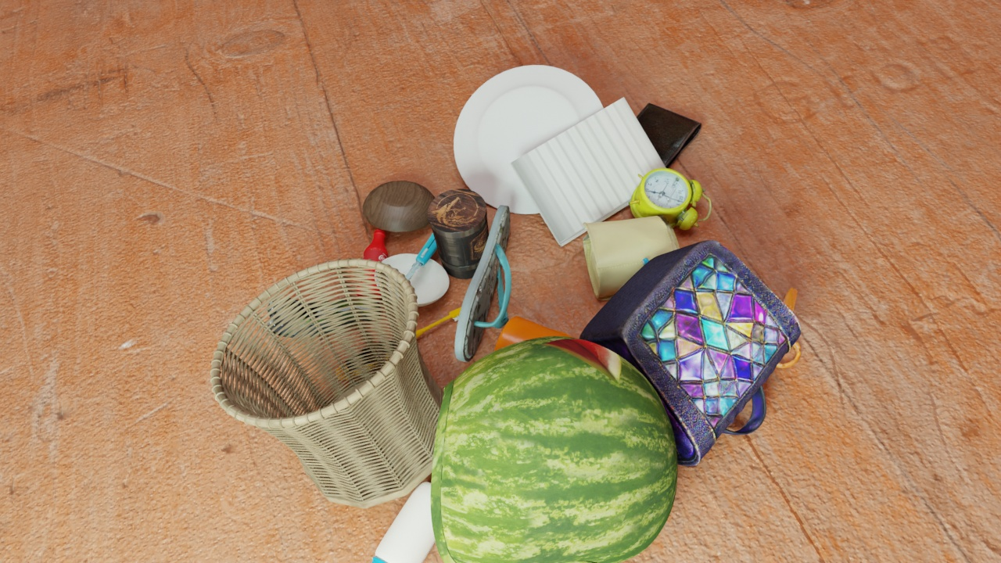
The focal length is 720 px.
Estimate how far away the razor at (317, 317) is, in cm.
98.1
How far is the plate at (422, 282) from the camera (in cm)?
100.8
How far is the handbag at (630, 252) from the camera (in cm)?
98.7
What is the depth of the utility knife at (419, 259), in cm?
102.5
